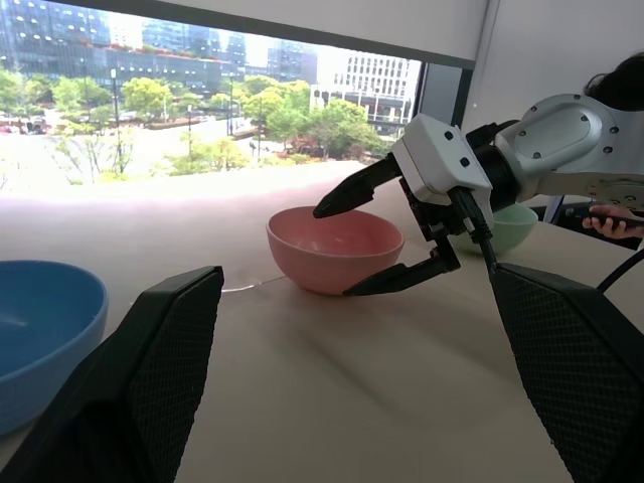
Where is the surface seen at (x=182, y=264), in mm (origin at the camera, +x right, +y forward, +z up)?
(-143, 406, -21)

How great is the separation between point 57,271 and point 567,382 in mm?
300

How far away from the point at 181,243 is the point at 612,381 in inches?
17.64

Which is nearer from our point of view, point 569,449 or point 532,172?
point 569,449

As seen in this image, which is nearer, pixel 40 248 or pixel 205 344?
pixel 205 344

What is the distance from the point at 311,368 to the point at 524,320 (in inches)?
8.22

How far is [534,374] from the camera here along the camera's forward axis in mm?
82

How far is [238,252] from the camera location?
445 millimetres

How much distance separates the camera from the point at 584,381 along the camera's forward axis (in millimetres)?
67

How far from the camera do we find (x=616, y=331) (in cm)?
6.6

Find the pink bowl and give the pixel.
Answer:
(334, 247)

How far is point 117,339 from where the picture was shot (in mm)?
66

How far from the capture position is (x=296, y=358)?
0.283 metres

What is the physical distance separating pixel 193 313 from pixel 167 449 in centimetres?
2.5

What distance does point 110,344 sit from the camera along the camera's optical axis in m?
0.065

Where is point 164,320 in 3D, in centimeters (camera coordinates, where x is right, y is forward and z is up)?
(-2.8, 6.9, -1.4)

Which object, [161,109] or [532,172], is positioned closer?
[532,172]

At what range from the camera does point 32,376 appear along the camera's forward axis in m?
0.191
